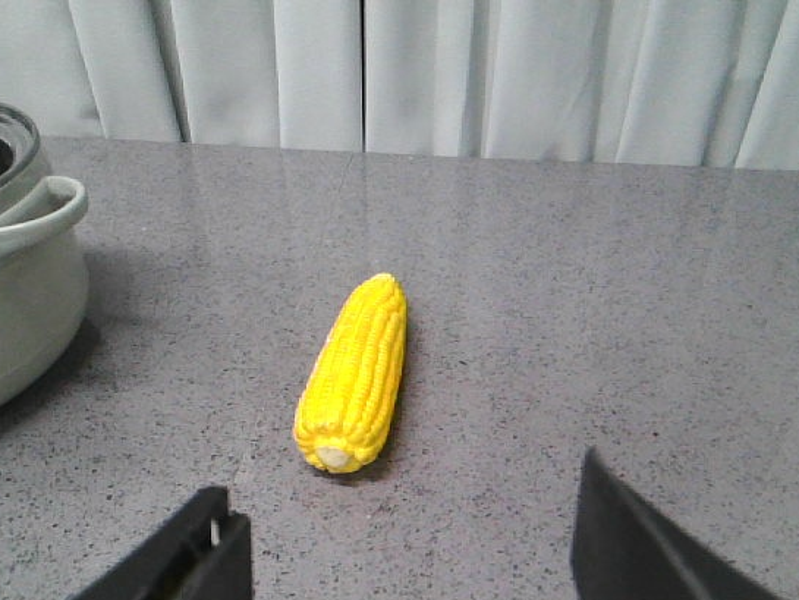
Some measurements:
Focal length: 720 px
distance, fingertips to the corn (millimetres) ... 268
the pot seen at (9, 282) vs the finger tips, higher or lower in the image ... higher
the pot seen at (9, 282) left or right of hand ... left
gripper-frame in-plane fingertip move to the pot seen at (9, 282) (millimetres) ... 211 to the left, then 40 down
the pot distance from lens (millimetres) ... 390
